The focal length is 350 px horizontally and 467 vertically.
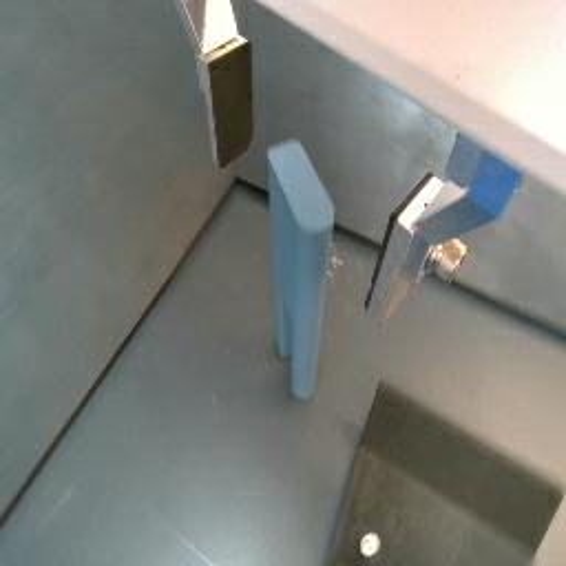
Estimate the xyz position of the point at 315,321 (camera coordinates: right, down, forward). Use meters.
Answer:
(0.024, 0.017, 0.212)

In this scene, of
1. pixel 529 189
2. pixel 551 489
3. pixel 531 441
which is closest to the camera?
pixel 551 489

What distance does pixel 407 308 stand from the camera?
1.046 feet

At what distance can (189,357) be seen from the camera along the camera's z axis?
0.302 meters

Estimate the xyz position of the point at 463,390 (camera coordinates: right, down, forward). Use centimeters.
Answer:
(15.3, 6.5, 28.2)

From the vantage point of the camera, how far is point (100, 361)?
28.8 cm

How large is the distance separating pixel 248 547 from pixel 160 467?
7.9cm

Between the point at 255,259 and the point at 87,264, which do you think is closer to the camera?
the point at 87,264

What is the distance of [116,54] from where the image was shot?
313 millimetres

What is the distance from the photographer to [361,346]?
30.3 cm

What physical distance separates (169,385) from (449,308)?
256 mm

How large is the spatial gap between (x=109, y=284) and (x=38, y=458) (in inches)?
4.39

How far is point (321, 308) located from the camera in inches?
8.17

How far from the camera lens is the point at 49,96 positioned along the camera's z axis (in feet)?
0.907

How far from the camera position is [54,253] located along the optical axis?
0.271 m

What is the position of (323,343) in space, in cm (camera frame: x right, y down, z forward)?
(4.2, 3.8, 30.4)

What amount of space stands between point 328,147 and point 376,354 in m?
0.164

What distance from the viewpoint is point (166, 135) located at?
341mm

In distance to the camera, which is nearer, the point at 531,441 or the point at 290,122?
the point at 531,441

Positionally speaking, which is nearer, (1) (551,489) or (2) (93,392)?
(1) (551,489)

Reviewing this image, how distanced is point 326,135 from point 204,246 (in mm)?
151

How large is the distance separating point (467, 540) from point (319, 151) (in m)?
0.277

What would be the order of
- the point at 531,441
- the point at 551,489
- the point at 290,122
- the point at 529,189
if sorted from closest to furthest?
the point at 551,489 → the point at 531,441 → the point at 529,189 → the point at 290,122
